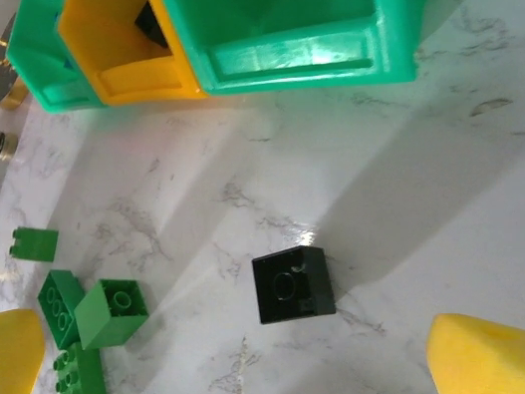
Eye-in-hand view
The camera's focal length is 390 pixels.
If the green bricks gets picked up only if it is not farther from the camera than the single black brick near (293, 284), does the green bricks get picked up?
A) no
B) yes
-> A
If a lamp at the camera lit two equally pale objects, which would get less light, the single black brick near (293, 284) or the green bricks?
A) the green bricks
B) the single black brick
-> A
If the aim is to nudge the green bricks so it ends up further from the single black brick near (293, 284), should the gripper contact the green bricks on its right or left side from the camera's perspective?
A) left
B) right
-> B
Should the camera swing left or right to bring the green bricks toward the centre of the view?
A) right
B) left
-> B
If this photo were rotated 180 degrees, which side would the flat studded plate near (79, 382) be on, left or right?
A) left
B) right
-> B
